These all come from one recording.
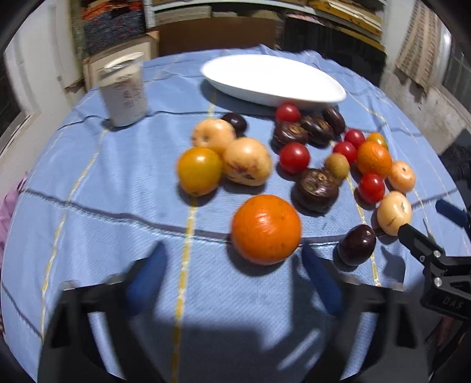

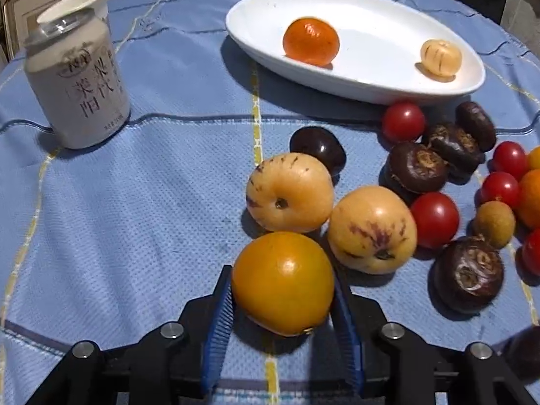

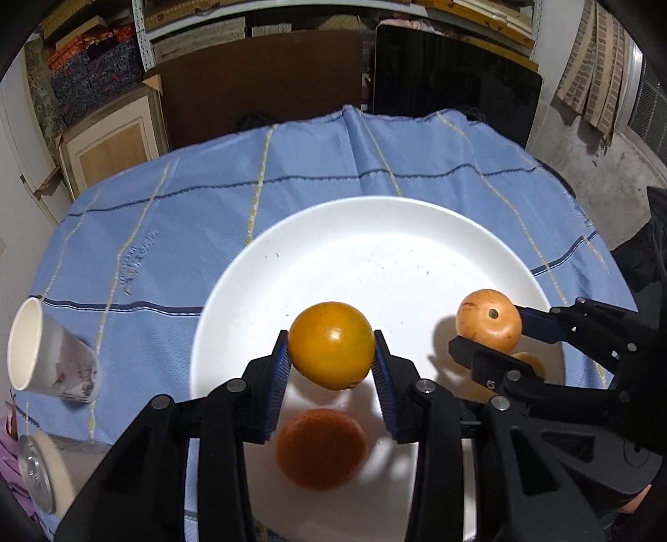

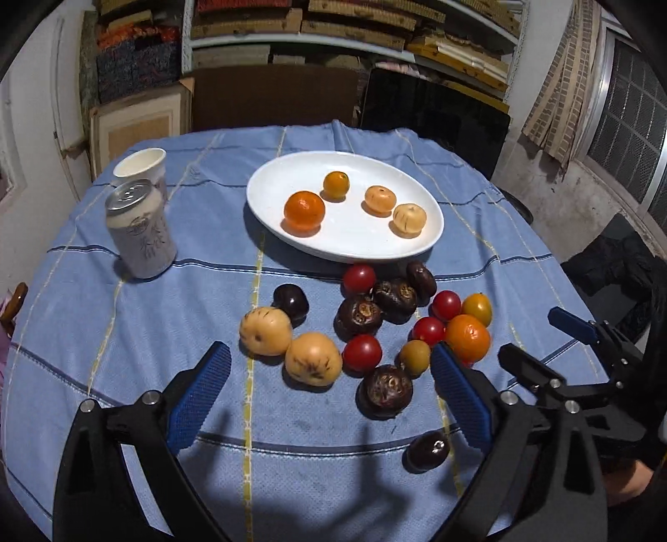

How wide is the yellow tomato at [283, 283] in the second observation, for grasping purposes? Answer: 3.7 cm
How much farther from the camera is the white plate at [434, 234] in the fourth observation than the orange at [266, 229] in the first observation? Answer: 19.7 cm
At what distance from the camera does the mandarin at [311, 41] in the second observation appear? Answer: 20.1 cm
